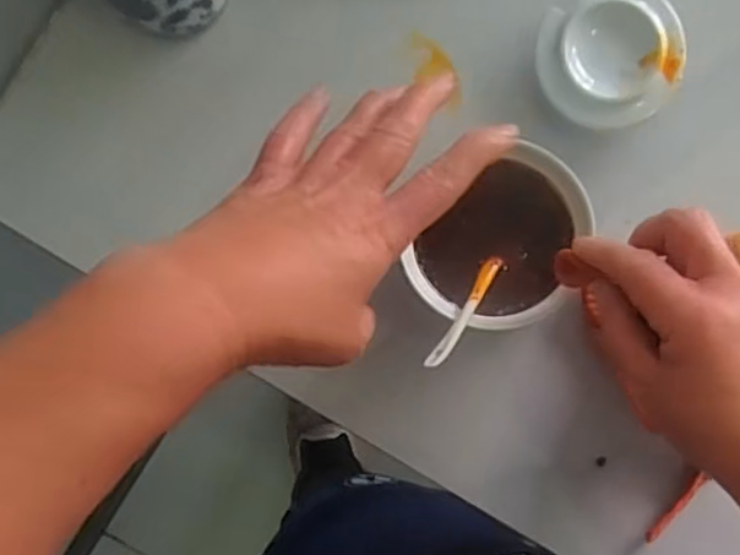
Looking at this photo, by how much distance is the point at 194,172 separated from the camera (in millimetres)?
476

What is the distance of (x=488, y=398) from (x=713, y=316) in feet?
0.590

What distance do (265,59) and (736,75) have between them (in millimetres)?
274

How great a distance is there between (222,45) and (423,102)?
0.513ft

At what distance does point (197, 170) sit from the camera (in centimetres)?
47.6

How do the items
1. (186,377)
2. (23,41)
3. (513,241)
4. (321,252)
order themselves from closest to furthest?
1. (186,377)
2. (321,252)
3. (513,241)
4. (23,41)

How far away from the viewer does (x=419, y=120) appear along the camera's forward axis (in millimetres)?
358

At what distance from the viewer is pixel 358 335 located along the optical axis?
12.77 inches

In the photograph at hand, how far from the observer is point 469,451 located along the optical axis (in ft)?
1.480

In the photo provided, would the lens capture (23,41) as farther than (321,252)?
Yes

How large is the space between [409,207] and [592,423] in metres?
0.200

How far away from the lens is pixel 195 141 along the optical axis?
0.474m

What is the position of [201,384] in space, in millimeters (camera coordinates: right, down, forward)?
(-54, 37, 276)

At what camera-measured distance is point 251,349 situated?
287mm

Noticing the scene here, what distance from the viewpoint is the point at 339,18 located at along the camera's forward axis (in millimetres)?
491

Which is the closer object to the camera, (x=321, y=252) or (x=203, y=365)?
(x=203, y=365)

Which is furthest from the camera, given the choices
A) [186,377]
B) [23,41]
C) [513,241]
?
[23,41]

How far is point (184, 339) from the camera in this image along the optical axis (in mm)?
267

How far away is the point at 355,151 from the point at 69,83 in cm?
21.0

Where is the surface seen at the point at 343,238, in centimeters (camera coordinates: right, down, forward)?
(-0.8, -1.3, 31.7)

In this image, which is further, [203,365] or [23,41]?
[23,41]

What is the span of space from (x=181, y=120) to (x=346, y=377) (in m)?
0.166

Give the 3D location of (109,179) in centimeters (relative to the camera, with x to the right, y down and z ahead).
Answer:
(-13.8, -5.0, 48.4)
